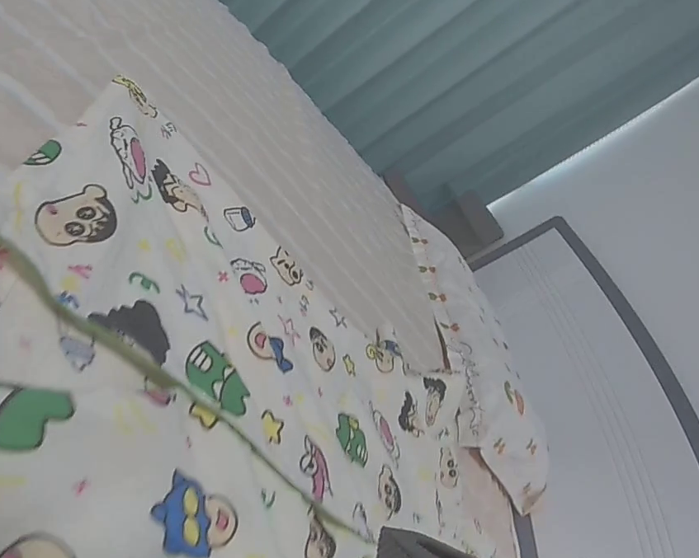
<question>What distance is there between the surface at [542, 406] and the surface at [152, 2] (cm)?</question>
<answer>about 120.0 cm</answer>
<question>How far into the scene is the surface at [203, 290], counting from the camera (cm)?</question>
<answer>about 27.3 cm</answer>
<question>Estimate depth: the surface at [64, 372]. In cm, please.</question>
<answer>about 15.1 cm</answer>
